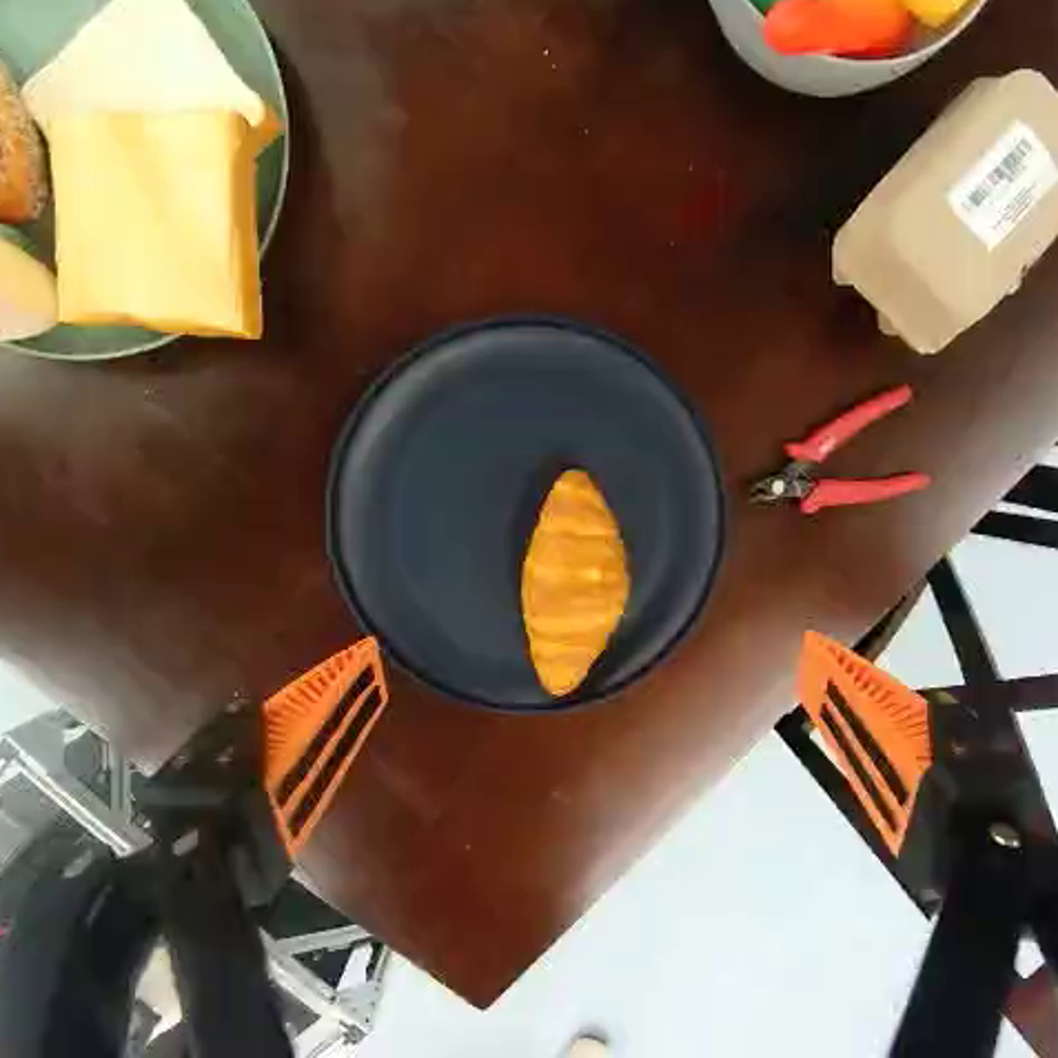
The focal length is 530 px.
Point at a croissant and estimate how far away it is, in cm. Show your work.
Position in the image: (575, 584)
Opposite edges: (574, 471), (574, 688)
Size in pixels = 688 - 471 = 217 px
Physical size ~ 14.2 cm
Depth = focal length * physical size / size in pixels = 530 * 14.2 / 217 = 34.7 cm
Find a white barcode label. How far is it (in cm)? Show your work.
Position in the image: (1003, 187)
Opposite edges: (981, 159), (1031, 209)
Size in pixels = sqrt((1031 - 981)**2 + (209 - 159)**2) = 71 px
Physical size ~ 4.0 cm
Depth = focal length * physical size / size in pixels = 530 * 4.0 / 71 = 29.9 cm
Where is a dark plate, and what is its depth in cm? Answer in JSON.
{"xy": [404, 504], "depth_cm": 35.6}
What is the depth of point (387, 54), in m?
0.319
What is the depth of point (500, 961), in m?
0.412
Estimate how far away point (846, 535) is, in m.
0.379
